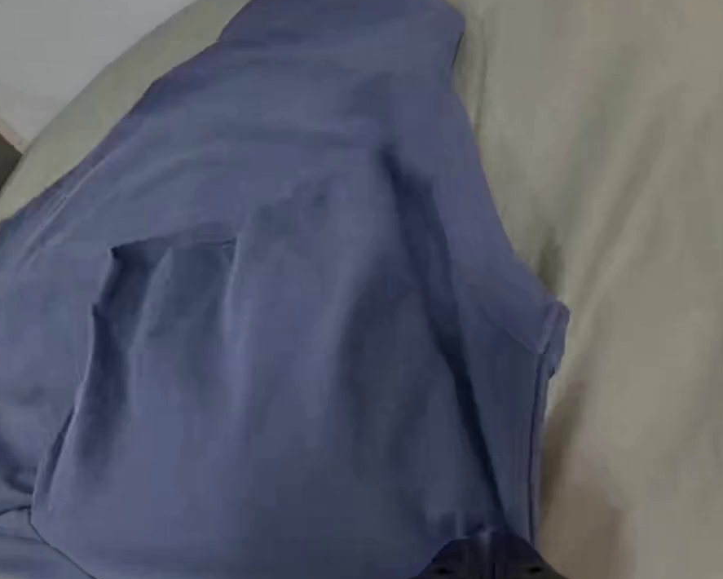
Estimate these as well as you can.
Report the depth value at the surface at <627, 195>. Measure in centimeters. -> Roughly 14.5 centimeters from the viewpoint.
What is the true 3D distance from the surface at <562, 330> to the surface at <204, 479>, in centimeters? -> Around 14.9 centimeters, point to point.
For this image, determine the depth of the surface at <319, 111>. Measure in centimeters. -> Looks like 25.0 centimeters.
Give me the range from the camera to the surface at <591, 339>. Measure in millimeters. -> 123 millimeters.
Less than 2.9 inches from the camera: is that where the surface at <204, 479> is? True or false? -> false
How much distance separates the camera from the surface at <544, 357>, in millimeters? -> It's 128 millimeters away.
